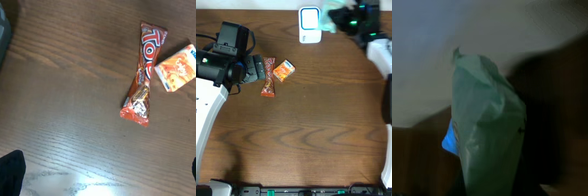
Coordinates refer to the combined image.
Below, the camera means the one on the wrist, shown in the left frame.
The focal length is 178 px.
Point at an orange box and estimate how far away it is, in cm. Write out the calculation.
Position in the image: (180, 67)
Endpoints: (172, 55), (188, 81)
Span in pixels = sqrt((188 - 172)^2 + (81 - 55)^2) = 31 px
Actual span ≈ 5.3 cm
Depth = focal length * actual span / span in pixels = 178 * 5.3 / 31 = 30.4 cm
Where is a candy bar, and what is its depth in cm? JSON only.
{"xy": [142, 81], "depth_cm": 30.6}
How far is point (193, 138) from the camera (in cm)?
33.2
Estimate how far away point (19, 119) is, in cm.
31.8
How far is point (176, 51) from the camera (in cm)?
32.9
